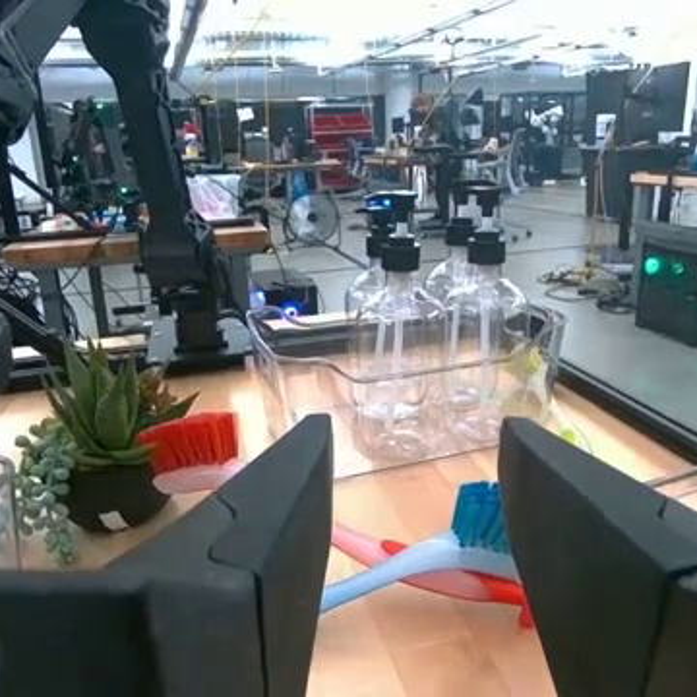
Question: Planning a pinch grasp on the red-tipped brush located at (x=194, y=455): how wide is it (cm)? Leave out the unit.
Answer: 6

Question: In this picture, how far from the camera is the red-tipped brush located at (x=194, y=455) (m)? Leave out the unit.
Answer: 0.39

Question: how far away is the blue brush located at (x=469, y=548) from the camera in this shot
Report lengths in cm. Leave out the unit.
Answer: 34

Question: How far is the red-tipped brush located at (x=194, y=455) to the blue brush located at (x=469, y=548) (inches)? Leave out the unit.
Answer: 7

